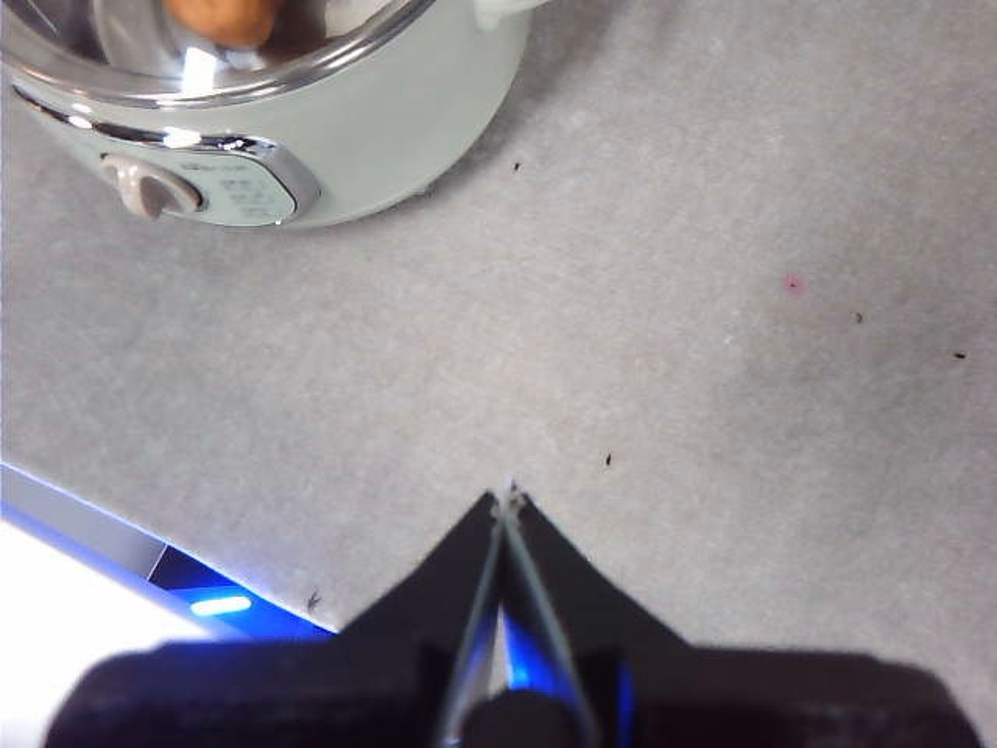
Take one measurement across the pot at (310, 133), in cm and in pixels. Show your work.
Real size ≈ 19.7 cm
Edges: (35, 114), (494, 114)
Apparent size = 494 - 35 = 459 px
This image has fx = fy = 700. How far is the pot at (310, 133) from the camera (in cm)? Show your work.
Depth = focal length × real size / apparent size = 700 × 19.7 / 459 = 30.0 cm
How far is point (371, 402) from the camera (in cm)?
37.1
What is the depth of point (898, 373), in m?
0.365
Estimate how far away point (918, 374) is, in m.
0.365
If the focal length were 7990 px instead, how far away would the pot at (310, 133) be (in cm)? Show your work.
Depth = focal length × real size / apparent size = 7990 × 19.7 / 459 = 342.9 cm
